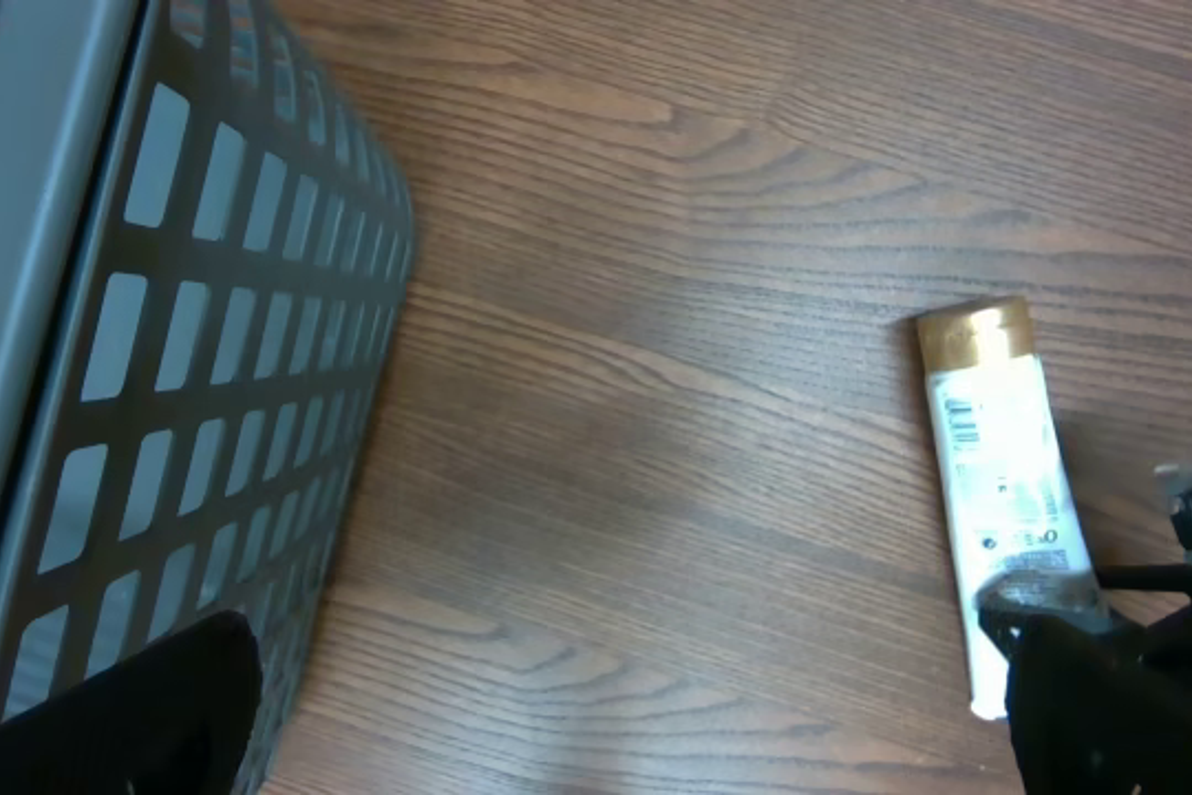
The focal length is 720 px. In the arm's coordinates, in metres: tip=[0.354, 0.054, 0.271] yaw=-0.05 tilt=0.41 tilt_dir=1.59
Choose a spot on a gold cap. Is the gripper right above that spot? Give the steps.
Gold cap: pixel (974, 332)
Where the gripper would land: (635, 441)
Offset right in the picture ≈ 0.151 m
Offset up in the picture ≈ 0.056 m
Picture right, in the arm's axes = (cos(yaw), sin(yaw)) = (cos(-0.05), sin(-0.05)) = (0.999, -0.050)
Picture up, in the arm's axes = (-sin(yaw), cos(yaw)) = (0.050, 0.999)
Move = offset right × picture right + offset up × picture up = 0.151 × (0.999, -0.050) + 0.056 × (0.050, 0.999) = (0.154, 0.048) m
Target = tip + move = (0.354, 0.054) + (0.154, 0.048) = (0.508, 0.102) m
Length of the move = √(0.154² + 0.048²) = 0.161 m
Lined up (within 0.02 m)? 0.161 ≥ 0.02, so no
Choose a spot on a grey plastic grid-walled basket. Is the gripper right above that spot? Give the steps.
Grey plastic grid-walled basket: pixel (228, 290)
Where the gripper would land: (635, 441)
Offset right in the picture ≈ -0.101 m
Offset up in the picture ≈ 0.056 m
Picture right, in the arm's axes = (cos(yaw), sin(yaw)) = (cos(-0.05), sin(-0.05)) = (0.999, -0.050)
Picture up, in the arm's axes = (-sin(yaw), cos(yaw)) = (0.050, 0.999)
Move = offset right × picture right + offset up × picture up = -0.101 × (0.999, -0.050) + 0.056 × (0.050, 0.999) = (-0.098, 0.061) m
Target = tip + move = (0.354, 0.054) + (-0.098, 0.061) = (0.256, 0.115) m
Length of the move = √((-0.098)² + 0.061²) = 0.115 m
Lined up (within 0.02 m)? 0.115 ≥ 0.02, so no
